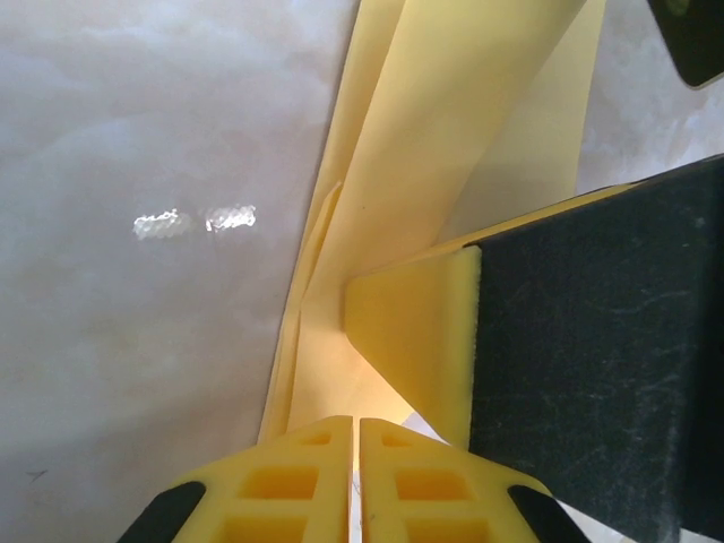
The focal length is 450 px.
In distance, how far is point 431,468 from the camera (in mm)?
70

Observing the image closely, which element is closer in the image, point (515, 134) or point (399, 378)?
point (399, 378)

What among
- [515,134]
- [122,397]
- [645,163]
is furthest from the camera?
[645,163]

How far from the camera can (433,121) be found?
0.378 ft

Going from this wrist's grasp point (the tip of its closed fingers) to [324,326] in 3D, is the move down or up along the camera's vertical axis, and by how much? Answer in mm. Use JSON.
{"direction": "up", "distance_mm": 22}

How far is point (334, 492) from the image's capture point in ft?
0.20

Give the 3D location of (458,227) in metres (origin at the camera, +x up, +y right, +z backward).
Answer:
(0.013, 0.029, -0.126)

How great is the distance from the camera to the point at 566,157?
150 mm

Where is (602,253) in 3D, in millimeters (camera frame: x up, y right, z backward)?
(3, 34, -61)

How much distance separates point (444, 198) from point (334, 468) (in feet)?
0.26

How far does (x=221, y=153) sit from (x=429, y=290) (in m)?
0.05

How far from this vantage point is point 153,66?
0.08 m

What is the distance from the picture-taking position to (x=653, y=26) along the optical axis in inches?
6.83

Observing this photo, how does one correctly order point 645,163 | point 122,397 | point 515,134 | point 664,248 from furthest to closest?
point 645,163
point 515,134
point 122,397
point 664,248

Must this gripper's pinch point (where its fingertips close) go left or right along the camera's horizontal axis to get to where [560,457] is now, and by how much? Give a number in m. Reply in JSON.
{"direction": "right", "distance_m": 0.030}

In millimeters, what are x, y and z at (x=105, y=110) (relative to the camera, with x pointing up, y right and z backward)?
(28, -42, -74)

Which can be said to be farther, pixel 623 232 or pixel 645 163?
pixel 645 163

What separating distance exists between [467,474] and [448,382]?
0.01 m

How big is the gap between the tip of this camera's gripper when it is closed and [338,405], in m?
0.01

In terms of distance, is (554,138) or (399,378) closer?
(399,378)

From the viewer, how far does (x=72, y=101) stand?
0.235ft

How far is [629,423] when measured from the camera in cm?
6.3

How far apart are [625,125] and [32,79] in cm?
18.6

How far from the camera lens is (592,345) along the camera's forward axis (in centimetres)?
6.3

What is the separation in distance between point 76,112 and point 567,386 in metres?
0.09

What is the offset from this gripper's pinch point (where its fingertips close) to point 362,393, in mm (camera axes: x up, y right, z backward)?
(5, 1, -18)
